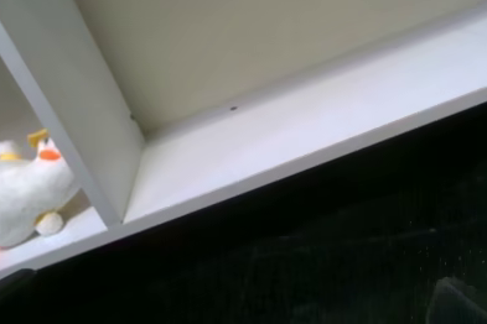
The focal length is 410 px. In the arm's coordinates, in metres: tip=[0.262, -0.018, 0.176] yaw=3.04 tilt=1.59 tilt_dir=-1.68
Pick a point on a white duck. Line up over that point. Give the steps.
White duck: pixel (14, 191)
Spot straight below the gripper: below the picture
Offset right in the picture ≈ -0.217 m
Offset up in the picture ≈ 0.210 m
Picture right, in the arm's axes = (cos(yaw), sin(yaw)) = (cos(3.04), sin(3.04)) = (-0.995, 0.101)
Picture up, in the arm's axes = (-sin(yaw), cos(yaw)) = (-0.101, -0.995)
Move = offset right · picture right + offset up · picture up = -0.217 · (-0.995, 0.101) + 0.210 · (-0.101, -0.995) = (0.195, -0.231) m
Target = tip + move = (0.262, -0.018) + (0.195, -0.231) = (0.457, -0.249) m
Distance to move = √(0.195² + (-0.231)²) = 0.302 m
Lined up to begin with (within 0.02 m)? 0.302 ≥ 0.02, so no
